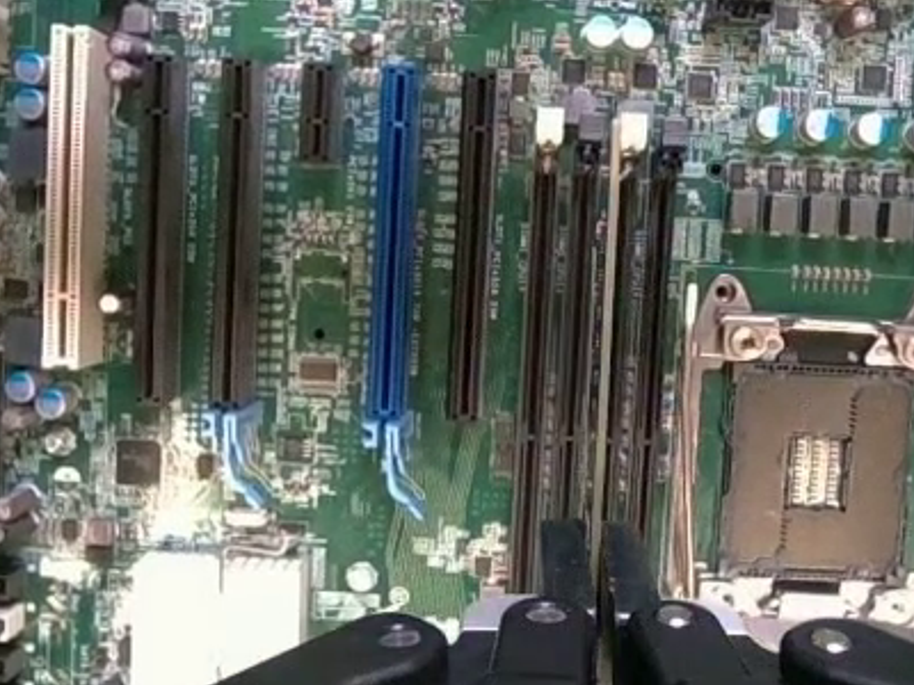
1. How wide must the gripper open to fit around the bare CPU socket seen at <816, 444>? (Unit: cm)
About 4.8 centimetres.
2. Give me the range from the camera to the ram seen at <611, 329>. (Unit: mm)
About 236 millimetres.
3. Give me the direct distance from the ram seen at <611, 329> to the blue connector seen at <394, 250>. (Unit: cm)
About 6.0 centimetres.
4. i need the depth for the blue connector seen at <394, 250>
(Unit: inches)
About 9.1 inches.
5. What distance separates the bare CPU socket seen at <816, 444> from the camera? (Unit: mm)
About 240 millimetres.
